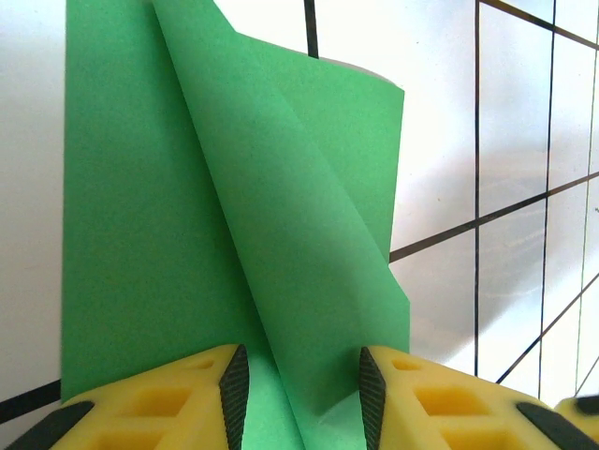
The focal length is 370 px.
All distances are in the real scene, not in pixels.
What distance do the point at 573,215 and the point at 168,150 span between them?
0.315 m

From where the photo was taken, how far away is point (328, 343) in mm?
90

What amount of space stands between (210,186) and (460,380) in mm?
66

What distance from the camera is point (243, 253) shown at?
0.084 m

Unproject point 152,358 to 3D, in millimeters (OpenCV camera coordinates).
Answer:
(-32, 29, 82)

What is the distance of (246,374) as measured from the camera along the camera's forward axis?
0.312ft

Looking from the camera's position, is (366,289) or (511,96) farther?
(511,96)

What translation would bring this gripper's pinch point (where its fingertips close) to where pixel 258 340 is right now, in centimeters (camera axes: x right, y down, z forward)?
(-1.2, -0.5, 0.2)

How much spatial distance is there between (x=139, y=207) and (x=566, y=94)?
0.941 feet

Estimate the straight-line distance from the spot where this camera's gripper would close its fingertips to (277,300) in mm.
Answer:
20

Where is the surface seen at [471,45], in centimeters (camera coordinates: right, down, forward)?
(7.5, -7.9, 16.0)

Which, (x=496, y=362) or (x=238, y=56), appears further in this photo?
(x=496, y=362)

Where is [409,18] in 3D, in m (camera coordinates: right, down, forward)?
(0.040, -0.074, 0.130)

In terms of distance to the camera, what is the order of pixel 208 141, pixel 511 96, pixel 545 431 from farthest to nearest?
pixel 511 96
pixel 208 141
pixel 545 431

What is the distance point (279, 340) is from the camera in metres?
0.090

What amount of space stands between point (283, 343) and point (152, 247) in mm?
38

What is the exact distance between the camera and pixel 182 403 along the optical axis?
0.070m

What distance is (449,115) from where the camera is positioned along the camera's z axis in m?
0.153

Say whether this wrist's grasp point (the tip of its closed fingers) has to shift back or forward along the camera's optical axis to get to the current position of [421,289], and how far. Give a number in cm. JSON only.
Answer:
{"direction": "forward", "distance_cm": 5.8}

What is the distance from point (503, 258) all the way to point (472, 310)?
0.133ft

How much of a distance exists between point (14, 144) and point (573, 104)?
1.050 ft

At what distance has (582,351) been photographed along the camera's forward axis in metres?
0.343

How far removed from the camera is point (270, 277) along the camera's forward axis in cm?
8.5

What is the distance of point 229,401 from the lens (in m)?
0.079

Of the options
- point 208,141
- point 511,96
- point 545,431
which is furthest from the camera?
point 511,96

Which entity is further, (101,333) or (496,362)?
(496,362)

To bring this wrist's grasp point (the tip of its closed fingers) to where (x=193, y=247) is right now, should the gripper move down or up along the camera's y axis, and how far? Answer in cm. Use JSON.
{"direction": "up", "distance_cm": 3.0}
